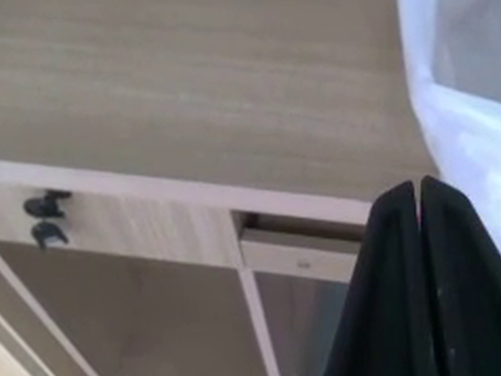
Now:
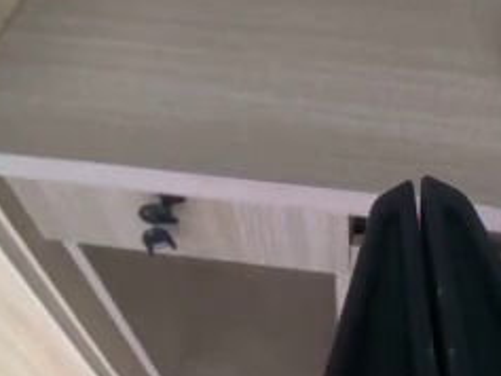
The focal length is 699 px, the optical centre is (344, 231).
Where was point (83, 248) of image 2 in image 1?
out of view
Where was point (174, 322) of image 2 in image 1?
[110, 318]
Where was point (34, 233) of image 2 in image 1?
out of view
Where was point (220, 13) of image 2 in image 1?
[113, 10]
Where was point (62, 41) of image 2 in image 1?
out of view
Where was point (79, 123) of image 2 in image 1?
out of view
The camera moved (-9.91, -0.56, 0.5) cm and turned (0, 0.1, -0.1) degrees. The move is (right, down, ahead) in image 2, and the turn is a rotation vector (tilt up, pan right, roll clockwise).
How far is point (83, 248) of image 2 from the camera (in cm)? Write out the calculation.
In image 1: out of view, so can't triangulate
Depth by eye ≈ 73.4 cm
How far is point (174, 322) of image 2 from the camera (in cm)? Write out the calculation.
In image 1: (110, 318)
Lens distortion: small
Corrected for the turn = (110, 318) rotated by (0, -0.1, 0.1) degrees = (108, 318)
Disparity in x = 108 - 174 = -66 px
Pixels from centre = 108 - 344 = -236 px
Depth = (focal length · move right - pixels from centre · move ahead) / disparity = (699 · (-9.91) - (-236) · 0.5) / (-66) = (-6927.09 - (-118)) / (-66) = -6809.09 / (-66) = 103.2 cm
